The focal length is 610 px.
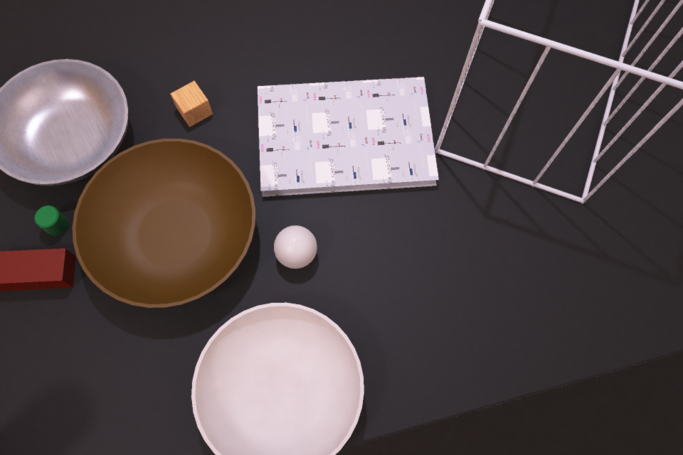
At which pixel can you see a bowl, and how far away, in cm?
[277,384], 53.7 cm

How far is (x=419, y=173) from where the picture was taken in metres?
0.599

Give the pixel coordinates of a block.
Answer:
(191,103)

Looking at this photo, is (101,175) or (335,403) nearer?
(335,403)

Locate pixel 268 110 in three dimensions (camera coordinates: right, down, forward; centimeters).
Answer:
(-7.4, -11.9, 62.1)

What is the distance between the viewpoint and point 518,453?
1179 millimetres

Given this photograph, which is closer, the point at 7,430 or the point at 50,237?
the point at 7,430

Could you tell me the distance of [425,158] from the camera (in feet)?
1.985

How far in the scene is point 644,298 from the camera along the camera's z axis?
573mm

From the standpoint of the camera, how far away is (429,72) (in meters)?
0.656

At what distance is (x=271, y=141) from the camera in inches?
23.97

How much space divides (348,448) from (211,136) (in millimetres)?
773

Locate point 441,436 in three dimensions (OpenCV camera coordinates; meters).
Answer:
(0.194, 0.407, 1.188)

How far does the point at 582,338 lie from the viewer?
0.560 m

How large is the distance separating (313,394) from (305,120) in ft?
0.877

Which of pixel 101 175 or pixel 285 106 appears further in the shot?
pixel 285 106

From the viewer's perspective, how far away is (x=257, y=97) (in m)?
0.626

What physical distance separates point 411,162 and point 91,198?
0.998 feet

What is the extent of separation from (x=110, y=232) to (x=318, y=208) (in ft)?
0.646
